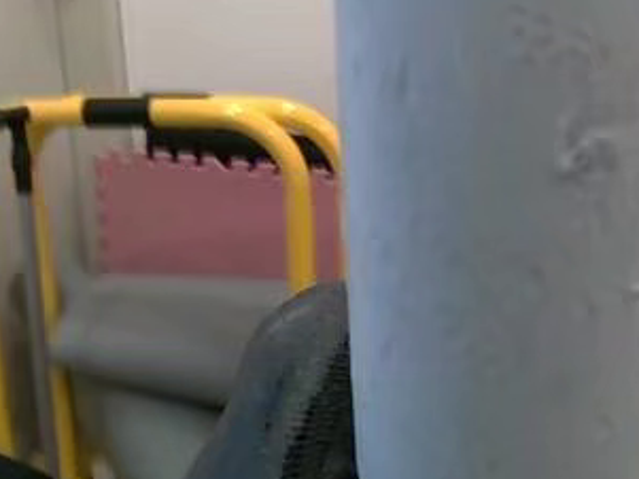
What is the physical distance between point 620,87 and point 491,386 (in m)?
0.02

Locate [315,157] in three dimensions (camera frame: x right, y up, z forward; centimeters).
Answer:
(-0.6, 12.4, 129.3)

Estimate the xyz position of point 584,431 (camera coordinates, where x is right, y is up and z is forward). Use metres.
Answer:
(0.018, -0.013, 0.058)

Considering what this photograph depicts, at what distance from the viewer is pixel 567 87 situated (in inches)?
2.07

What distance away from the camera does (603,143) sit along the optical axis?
5.4 centimetres

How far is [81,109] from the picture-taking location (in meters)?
1.21

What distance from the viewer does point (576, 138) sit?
5.4cm

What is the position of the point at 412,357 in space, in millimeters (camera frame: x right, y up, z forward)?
(6, -8, 59)

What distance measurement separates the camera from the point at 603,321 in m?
0.06

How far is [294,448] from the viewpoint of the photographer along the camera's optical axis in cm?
6.7

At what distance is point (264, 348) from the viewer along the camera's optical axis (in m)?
0.08

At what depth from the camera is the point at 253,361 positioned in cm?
7.6

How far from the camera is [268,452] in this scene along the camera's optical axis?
6.7cm
